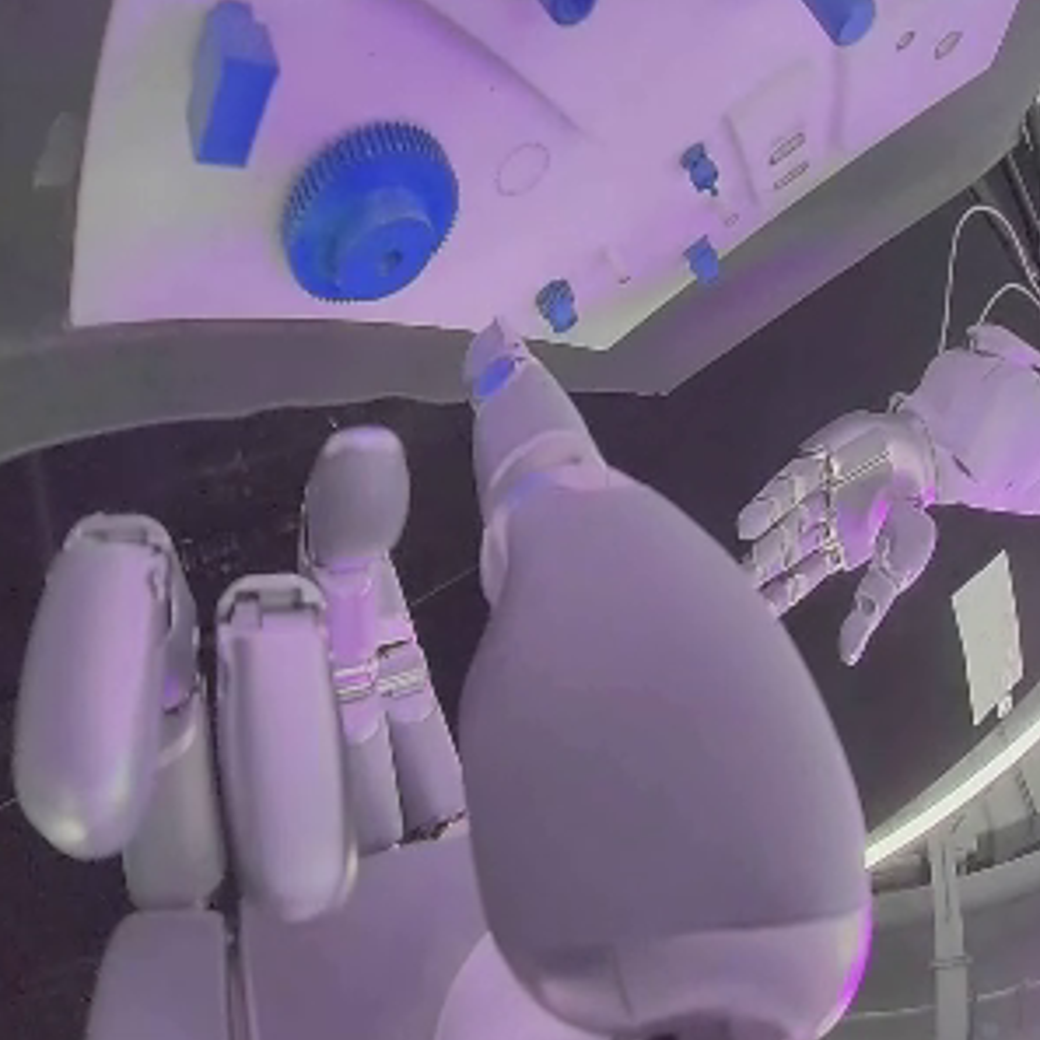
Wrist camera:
- Suppose a person claims the blue gear near [376, 208] is closer to the lens than the blue block near [236, 75]. Is that person right or wrong?
= wrong
- If you stood opposite the camera facing the lens, which side is the blue block near [236, 75] on, left or right?
= right
- With depth measured from the camera, does `depth(the blue gear near [376, 208]) > depth(the blue block near [236, 75])` hold?
= yes
